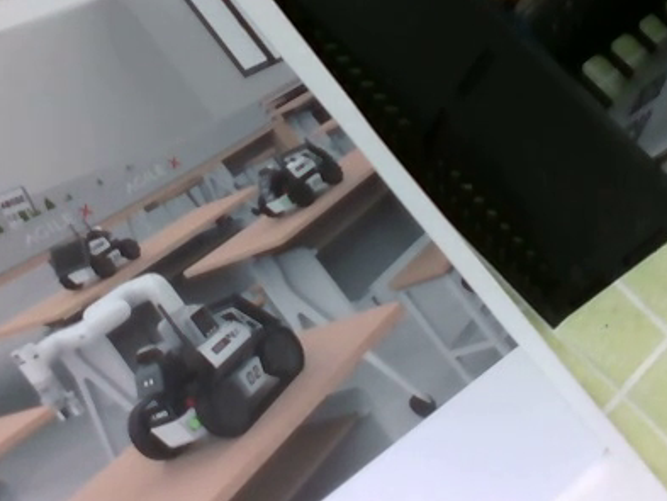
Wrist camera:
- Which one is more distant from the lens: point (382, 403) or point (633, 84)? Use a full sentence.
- Checking point (382, 403) against point (633, 84), the farther from the camera turns out to be point (633, 84).
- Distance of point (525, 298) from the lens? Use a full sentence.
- In this image, the depth of point (525, 298) is roughly 38.5cm.
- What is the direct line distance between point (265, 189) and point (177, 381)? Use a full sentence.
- As the crow flies, point (265, 189) to point (177, 381) is 7.6cm.
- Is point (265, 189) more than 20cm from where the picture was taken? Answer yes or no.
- yes
